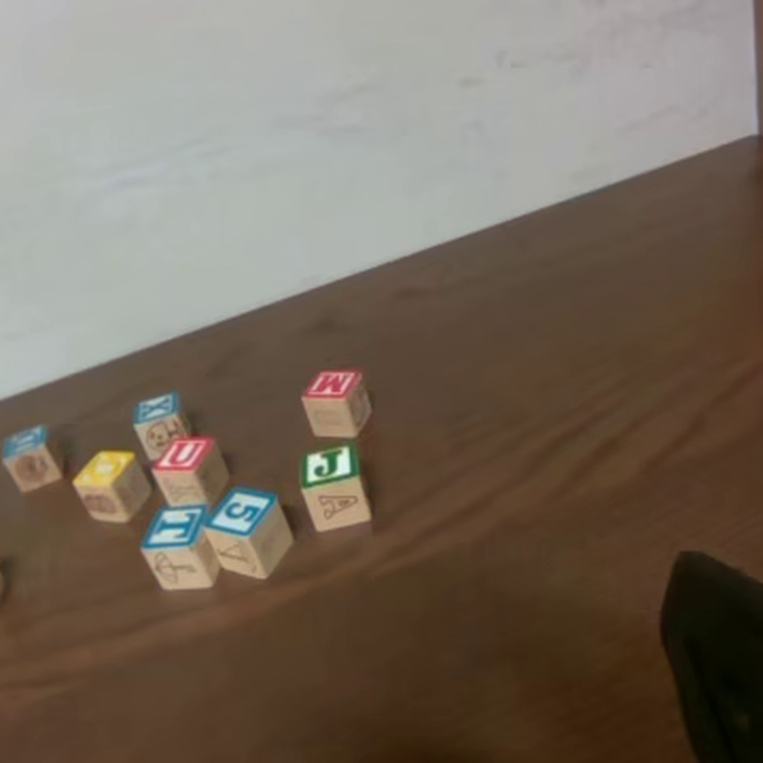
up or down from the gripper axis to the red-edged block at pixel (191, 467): down
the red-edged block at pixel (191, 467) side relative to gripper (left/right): left
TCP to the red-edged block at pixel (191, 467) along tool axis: 0.263 m
